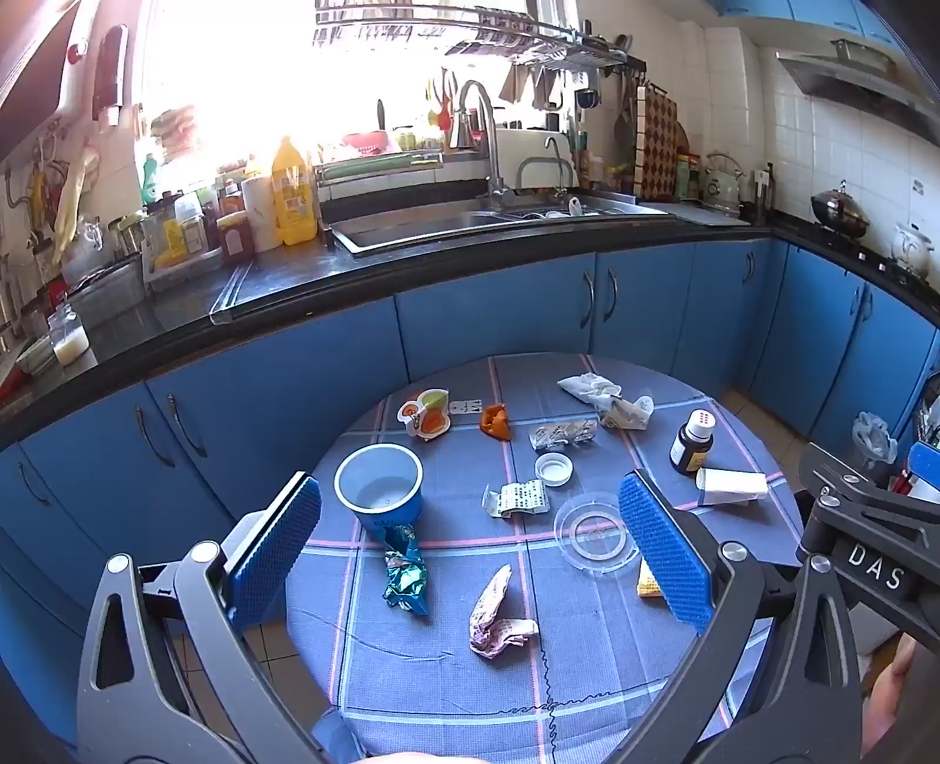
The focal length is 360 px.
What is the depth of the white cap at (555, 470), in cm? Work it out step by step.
True size ≈ 4.3 cm
Edge pixels: (534, 470), (573, 470)
Apparent size = 573 - 534 = 39 px
Distance from the camera = focal length * true size / apparent size = 360 * 4.3 / 39 = 39.7 cm
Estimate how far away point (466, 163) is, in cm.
91.8
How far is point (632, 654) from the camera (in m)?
0.20
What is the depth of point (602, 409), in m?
0.41
